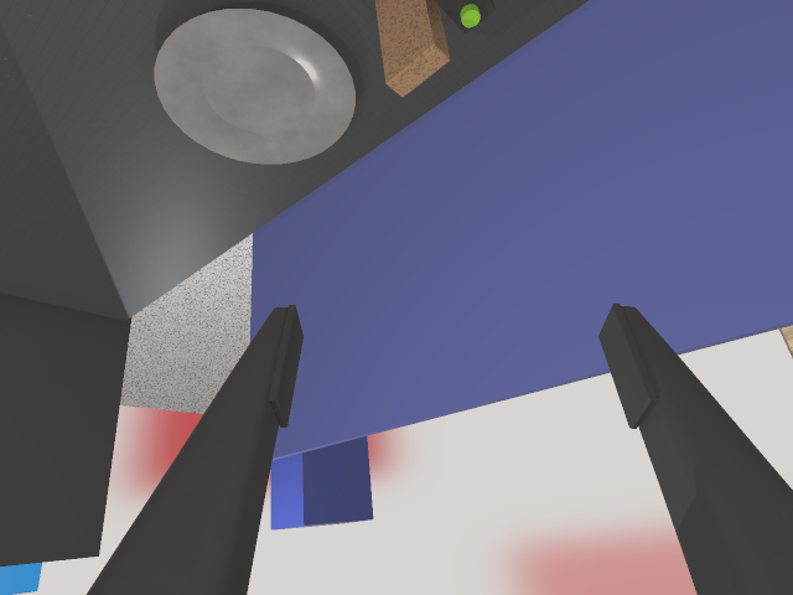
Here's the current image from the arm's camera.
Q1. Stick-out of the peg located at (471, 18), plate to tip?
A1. approx. 0.008 metres

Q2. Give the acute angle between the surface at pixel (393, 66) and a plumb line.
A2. approx. 0 degrees

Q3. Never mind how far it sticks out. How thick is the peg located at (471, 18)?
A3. approx. 0.017 metres

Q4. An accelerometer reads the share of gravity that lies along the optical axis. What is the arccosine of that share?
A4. approx. 65 degrees

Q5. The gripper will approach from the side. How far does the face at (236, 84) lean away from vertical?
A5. approx. 90 degrees

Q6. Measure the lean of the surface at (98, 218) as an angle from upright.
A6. approx. 90 degrees

